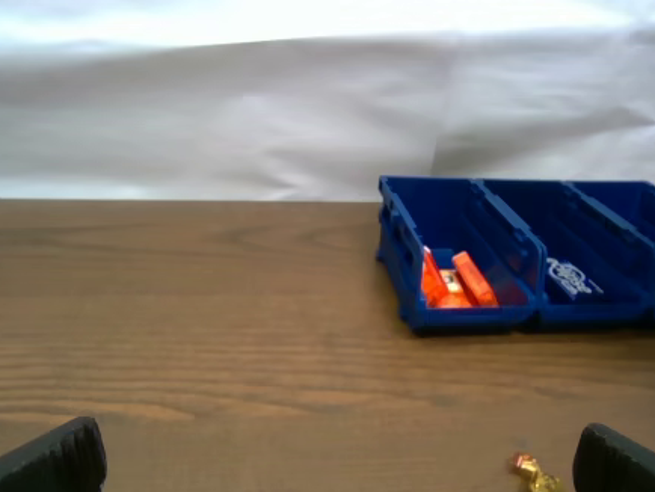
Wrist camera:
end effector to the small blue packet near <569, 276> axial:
33.9 centimetres
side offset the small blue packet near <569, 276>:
19.8 centimetres to the right
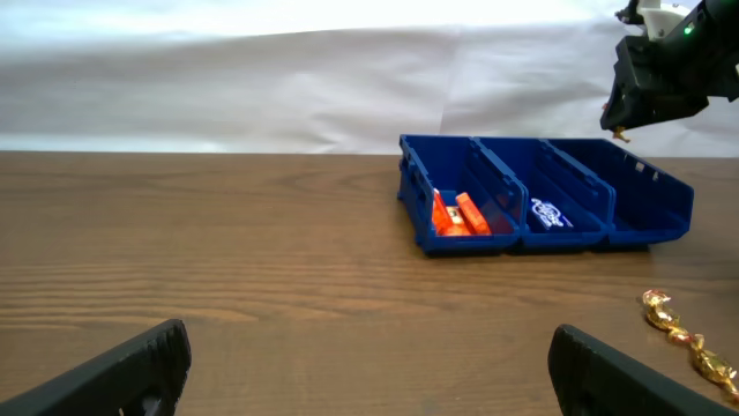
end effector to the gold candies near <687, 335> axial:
18.4 centimetres
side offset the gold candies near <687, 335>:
26.9 centimetres to the right
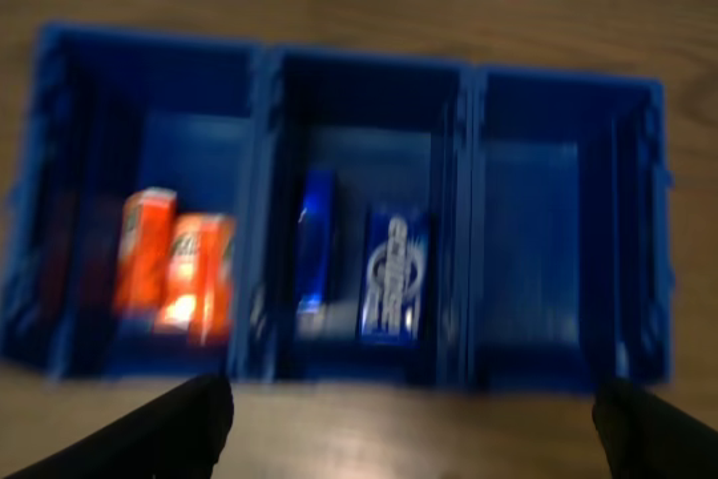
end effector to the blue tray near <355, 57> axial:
15.3 centimetres
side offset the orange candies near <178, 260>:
13.6 centimetres to the left
